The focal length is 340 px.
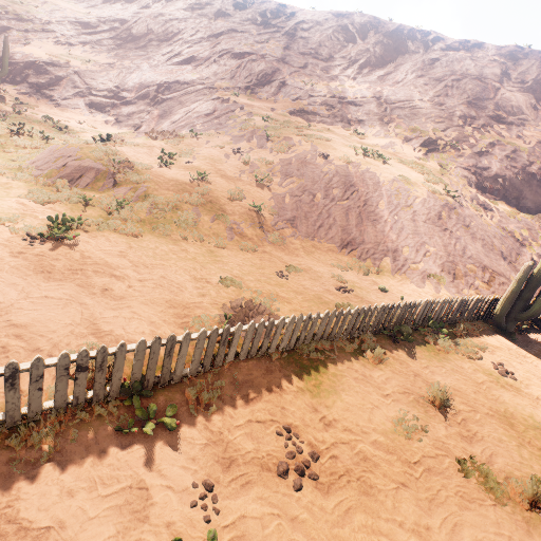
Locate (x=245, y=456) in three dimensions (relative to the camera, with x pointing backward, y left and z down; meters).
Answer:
(-4.95, 0.37, 2.62)

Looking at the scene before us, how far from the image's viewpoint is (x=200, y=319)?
23.6 feet

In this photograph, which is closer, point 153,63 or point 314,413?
point 314,413

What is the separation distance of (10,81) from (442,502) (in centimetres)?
3994

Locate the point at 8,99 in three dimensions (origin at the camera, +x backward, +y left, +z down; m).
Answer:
(-25.58, 21.49, -14.05)

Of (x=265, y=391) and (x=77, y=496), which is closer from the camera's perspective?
(x=77, y=496)

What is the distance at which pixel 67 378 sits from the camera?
4.36 m

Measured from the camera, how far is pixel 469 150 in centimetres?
2508

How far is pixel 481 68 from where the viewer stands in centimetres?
3593

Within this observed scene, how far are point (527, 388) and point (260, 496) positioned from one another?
25.9 ft

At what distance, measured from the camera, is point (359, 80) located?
35.0 m

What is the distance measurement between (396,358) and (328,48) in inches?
1669

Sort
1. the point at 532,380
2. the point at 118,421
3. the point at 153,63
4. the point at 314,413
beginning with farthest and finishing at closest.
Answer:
the point at 153,63 → the point at 532,380 → the point at 314,413 → the point at 118,421

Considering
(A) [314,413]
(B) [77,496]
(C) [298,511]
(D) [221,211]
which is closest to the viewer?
(B) [77,496]

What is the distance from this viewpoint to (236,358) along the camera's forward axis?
639 centimetres

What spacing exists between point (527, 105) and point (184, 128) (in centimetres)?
3379

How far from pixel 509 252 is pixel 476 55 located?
32430mm

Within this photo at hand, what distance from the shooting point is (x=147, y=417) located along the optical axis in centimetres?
478

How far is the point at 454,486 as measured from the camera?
539 cm

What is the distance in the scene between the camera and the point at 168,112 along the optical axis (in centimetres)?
2774

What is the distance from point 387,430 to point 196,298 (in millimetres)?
4638

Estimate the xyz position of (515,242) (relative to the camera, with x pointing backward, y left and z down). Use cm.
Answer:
(-1918, -1319, -161)
